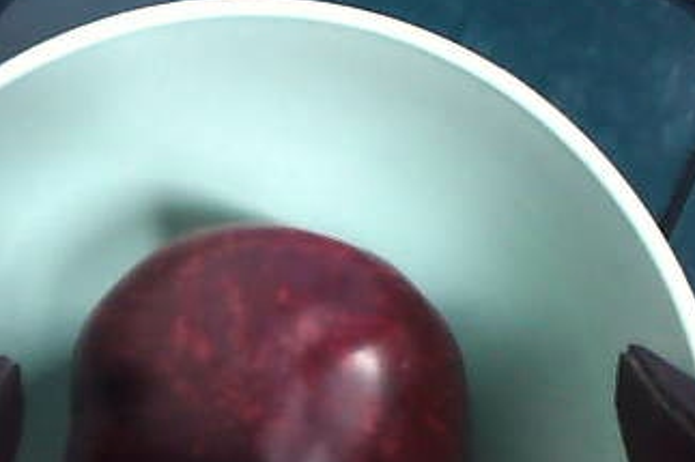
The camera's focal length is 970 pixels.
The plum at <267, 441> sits 0.4 inches from the gripper's fingertips.
